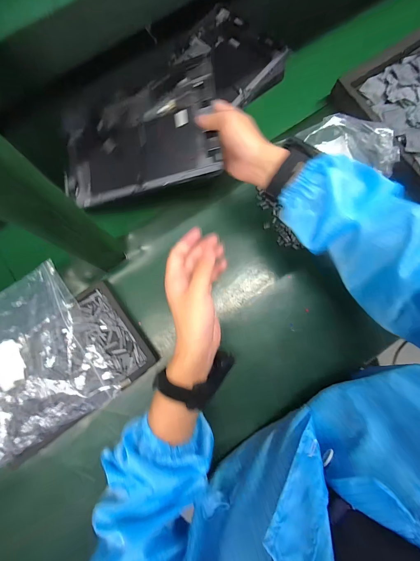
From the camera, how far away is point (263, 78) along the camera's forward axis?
0.46m

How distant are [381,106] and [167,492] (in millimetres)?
646

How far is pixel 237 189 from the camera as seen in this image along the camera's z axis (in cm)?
45.1

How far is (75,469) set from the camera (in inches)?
15.48

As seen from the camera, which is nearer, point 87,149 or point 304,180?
point 304,180

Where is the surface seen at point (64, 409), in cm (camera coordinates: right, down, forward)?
(-20.6, 18.2, 36.3)

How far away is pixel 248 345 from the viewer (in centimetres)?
41.3

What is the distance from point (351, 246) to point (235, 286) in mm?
177

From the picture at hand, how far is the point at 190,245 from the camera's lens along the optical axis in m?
0.31

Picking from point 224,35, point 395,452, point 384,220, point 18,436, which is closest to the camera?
point 395,452

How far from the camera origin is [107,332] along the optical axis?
39.2 centimetres

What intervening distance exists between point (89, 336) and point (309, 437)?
1.046 feet

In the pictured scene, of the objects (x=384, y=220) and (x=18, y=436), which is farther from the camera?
(x=18, y=436)

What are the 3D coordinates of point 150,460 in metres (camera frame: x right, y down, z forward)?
(-0.061, 0.184, 0.263)

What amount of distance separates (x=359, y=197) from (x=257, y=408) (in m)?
0.32

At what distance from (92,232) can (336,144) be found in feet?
1.34

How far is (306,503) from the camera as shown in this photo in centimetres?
20.4

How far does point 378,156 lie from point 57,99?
1.757 ft

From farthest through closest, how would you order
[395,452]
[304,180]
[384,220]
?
[304,180]
[384,220]
[395,452]

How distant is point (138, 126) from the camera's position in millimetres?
386

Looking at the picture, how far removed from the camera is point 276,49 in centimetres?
48.8

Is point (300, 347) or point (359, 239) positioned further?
point (300, 347)

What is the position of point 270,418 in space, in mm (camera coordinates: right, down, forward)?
(92, 210, 391)
